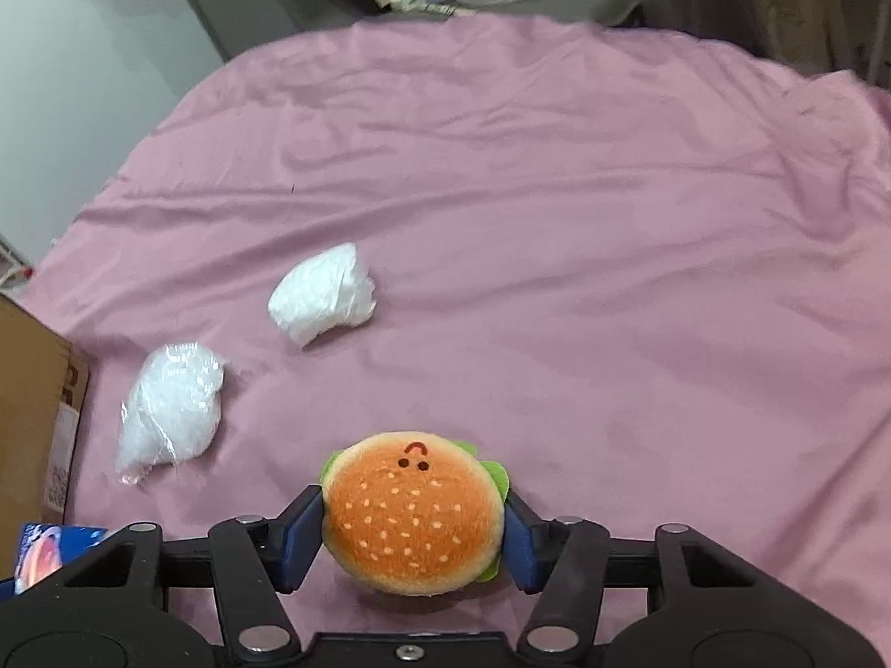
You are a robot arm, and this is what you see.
The photo places the burger plush seen at (414, 511) at a depth of 0.109m.
The real width of the burger plush seen at (414, 511) is roughly 0.044m.
